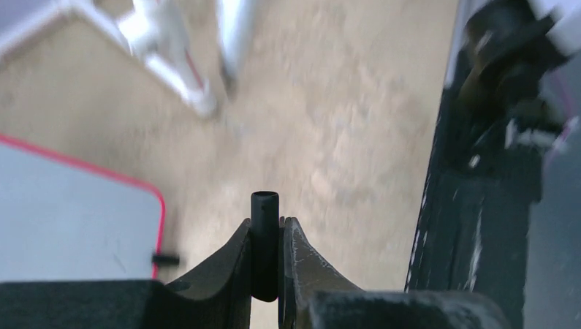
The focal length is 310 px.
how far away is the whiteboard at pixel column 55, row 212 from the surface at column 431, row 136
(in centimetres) Roughly 41.4 centimetres
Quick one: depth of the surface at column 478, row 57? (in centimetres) Roughly 30.8 centimetres
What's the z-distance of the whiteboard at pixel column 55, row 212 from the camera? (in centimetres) Roughly 26.5 centimetres
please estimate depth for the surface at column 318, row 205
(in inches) Roughly 14.8 inches
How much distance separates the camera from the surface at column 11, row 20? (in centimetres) Roughly 56.6 centimetres
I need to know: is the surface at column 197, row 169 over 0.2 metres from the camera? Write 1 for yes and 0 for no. 1
